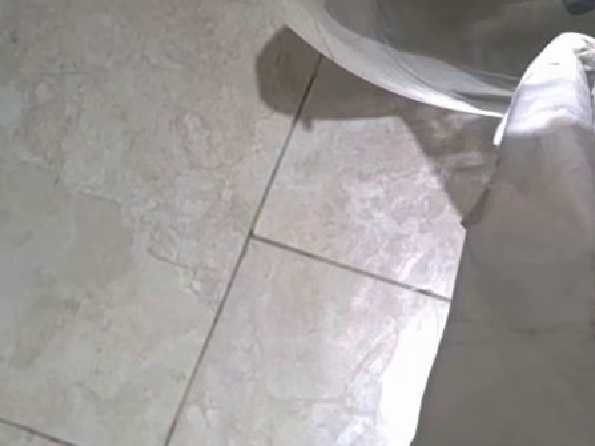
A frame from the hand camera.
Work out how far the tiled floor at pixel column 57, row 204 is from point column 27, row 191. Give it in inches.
1.2 in

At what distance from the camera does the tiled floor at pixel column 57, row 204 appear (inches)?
32.9 in

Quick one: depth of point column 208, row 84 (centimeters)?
82.6 cm

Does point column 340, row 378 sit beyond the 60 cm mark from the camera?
yes

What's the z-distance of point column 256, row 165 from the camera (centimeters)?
79.9 cm

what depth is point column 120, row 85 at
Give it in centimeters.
84.5 cm

